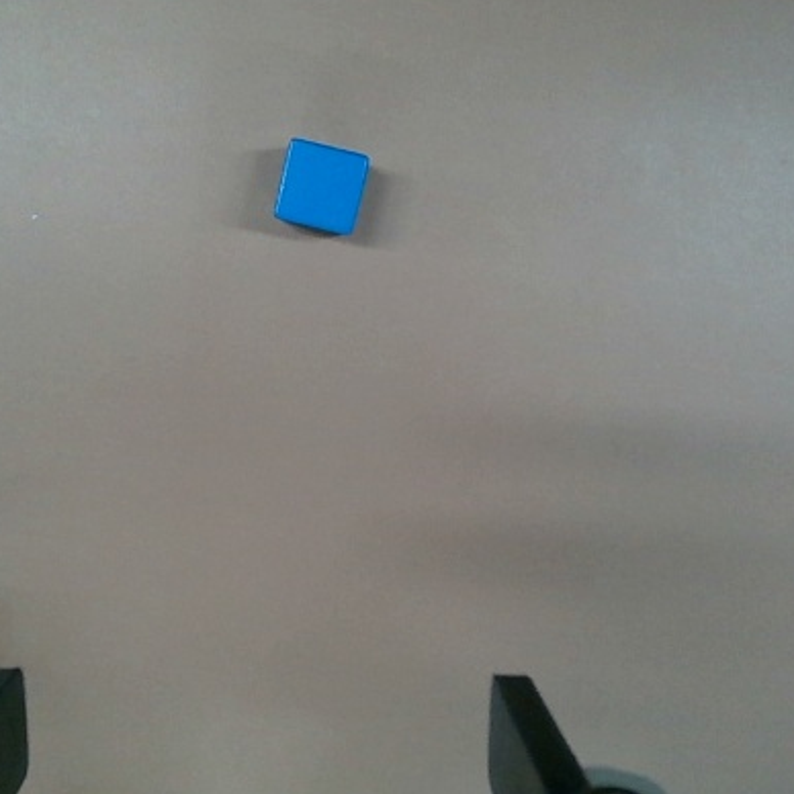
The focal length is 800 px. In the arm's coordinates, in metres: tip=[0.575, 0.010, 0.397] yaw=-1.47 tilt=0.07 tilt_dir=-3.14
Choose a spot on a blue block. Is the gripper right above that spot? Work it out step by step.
Blue block: pixel (320, 197)
Going straight down, the gripper lands at: (300, 384)
Error right in the picture ≈ 0.016 m
Error up in the picture ≈ 0.124 m
Picture right, in the arm's axes = (cos(yaw), sin(yaw)) = (cos(-1.47), sin(-1.47)) = (0.101, -0.995)
Picture up, in the arm's axes = (-sin(yaw), cos(yaw)) = (0.995, 0.101)
Move = error right * picture right + error up * picture up = 0.016 * (0.101, -0.995) + 0.124 * (0.995, 0.101) = (0.125, -0.003) m
Target = tip + move = (0.575, 0.010) + (0.125, -0.003) = (0.700, 0.007) m
Distance to move = sqrt(0.125^2 + (-0.003)^2) = 0.125 m
Lined up (within 0.02 m)? 0.125 >= 0.02, so no
